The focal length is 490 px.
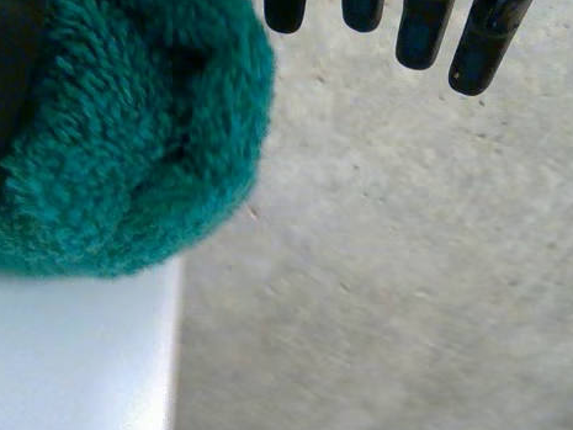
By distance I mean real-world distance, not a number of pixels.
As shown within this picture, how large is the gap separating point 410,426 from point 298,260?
1.302 ft

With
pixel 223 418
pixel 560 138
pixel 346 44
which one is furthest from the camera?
pixel 223 418

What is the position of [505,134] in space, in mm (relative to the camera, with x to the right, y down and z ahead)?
(260, -95, 582)

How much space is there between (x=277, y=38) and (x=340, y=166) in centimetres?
16.4

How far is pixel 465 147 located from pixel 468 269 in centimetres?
18.2

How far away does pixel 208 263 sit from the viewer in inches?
24.16

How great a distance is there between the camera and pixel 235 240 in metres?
0.602

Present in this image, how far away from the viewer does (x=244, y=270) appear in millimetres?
625

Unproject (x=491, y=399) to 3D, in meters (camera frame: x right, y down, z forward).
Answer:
(0.333, 0.302, 0.810)

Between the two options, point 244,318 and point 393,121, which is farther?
point 244,318

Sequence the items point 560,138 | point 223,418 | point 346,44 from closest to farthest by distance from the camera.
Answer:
point 346,44 < point 560,138 < point 223,418

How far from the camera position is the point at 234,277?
0.629m

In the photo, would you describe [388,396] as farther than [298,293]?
Yes

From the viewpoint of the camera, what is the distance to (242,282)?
2.081ft

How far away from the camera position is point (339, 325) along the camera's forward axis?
69.1 cm

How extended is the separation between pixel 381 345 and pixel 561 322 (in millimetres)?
275

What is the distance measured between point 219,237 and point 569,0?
1.531ft

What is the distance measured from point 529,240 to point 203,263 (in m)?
0.432

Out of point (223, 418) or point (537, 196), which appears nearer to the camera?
point (537, 196)

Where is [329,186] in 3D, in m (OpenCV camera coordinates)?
(0.051, -0.034, 0.582)

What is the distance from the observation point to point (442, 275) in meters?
0.670

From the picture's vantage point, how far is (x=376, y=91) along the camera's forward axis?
0.535m

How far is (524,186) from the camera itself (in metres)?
0.619
